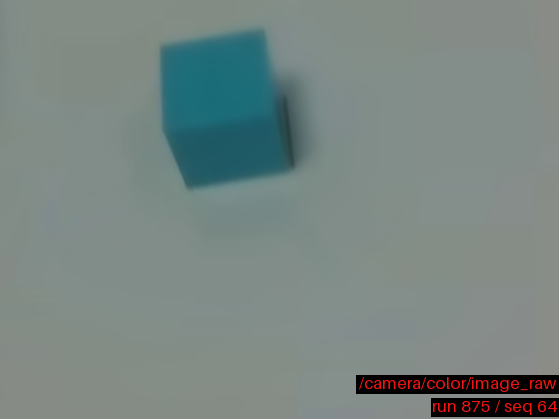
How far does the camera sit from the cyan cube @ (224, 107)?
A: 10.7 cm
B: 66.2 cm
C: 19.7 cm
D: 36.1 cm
D: 36.1 cm
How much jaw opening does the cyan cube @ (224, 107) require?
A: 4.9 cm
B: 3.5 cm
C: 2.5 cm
A: 4.9 cm
